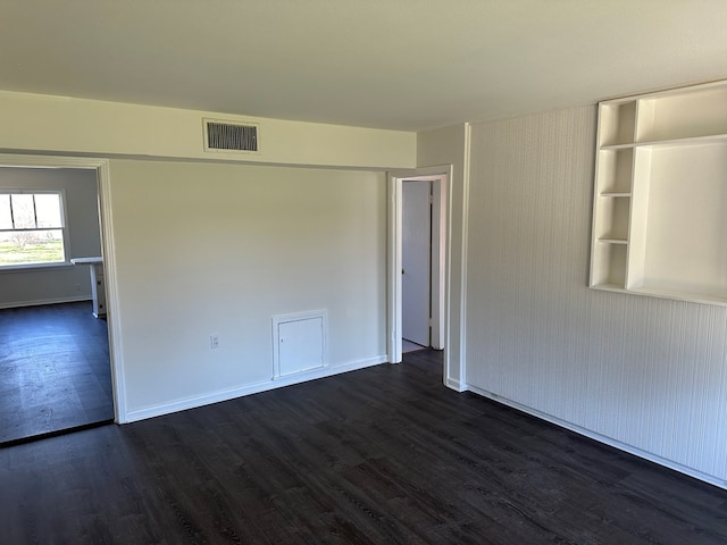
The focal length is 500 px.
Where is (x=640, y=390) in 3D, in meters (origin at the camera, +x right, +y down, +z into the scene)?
(1.79, 0.76, 3.22)

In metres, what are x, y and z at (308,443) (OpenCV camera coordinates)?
(-0.39, 1.22, 3.55)

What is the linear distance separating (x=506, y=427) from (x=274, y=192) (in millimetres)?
2732

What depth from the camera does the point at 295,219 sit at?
4574mm

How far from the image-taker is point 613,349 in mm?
3344

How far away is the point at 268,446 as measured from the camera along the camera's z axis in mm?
3514

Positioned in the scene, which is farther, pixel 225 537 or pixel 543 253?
pixel 543 253

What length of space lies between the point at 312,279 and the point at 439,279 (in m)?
1.73

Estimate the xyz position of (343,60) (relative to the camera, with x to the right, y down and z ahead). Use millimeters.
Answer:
(-92, -978, 2299)

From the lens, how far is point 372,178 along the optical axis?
503 centimetres

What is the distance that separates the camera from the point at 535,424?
3.82 meters

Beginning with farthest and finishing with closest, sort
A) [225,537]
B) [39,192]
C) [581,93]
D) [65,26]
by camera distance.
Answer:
[39,192], [581,93], [225,537], [65,26]

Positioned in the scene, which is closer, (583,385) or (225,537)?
(225,537)

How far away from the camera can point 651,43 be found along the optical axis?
2078 millimetres

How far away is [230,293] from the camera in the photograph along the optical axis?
4.28 m

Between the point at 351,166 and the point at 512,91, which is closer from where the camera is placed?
the point at 512,91

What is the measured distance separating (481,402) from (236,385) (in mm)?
2132

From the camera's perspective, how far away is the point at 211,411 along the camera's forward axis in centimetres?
411

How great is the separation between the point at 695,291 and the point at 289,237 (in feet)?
10.3

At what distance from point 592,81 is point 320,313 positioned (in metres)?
3.06

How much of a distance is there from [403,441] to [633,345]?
65.9 inches

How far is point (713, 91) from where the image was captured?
2.79 m

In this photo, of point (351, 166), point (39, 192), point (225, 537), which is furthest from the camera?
point (39, 192)
